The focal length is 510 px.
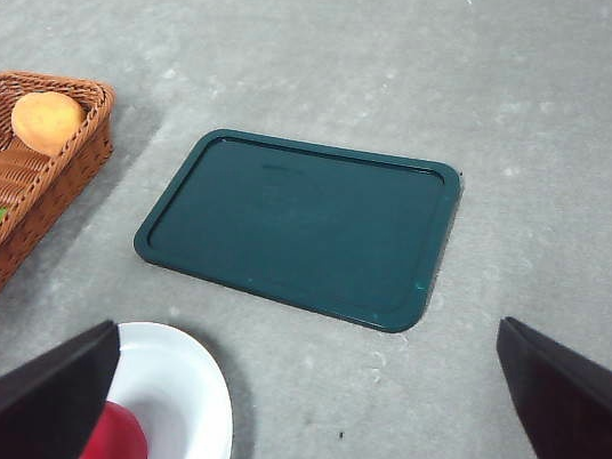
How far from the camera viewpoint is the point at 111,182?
529 mm

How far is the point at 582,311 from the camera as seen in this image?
35.8 centimetres

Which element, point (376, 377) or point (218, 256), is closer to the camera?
point (376, 377)

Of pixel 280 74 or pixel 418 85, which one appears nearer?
pixel 418 85

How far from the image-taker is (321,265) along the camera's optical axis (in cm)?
41.6

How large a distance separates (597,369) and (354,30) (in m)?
0.560

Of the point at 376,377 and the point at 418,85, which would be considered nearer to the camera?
the point at 376,377

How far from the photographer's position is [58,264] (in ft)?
1.574

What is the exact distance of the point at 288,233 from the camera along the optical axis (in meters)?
0.441

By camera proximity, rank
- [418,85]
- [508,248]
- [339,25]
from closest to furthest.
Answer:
[508,248]
[418,85]
[339,25]

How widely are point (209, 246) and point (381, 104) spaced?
0.728 ft

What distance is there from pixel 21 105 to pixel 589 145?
0.531 metres

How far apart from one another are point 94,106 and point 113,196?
0.314ft

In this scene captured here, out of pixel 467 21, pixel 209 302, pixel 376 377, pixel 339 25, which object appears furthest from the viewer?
pixel 339 25

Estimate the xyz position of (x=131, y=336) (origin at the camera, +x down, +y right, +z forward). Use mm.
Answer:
(83, -135, 405)

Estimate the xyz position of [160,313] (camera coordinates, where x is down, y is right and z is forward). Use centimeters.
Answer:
(6.9, -12.0, 42.7)

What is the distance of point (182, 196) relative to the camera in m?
0.492

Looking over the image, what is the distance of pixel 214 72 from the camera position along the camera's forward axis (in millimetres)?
600

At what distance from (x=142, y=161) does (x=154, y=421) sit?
10.72 inches

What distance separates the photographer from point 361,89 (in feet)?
1.747

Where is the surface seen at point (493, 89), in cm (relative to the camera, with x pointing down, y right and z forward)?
(-13.5, 18.1, 49.3)

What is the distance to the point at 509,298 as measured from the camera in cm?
37.4

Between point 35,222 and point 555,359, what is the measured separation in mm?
486
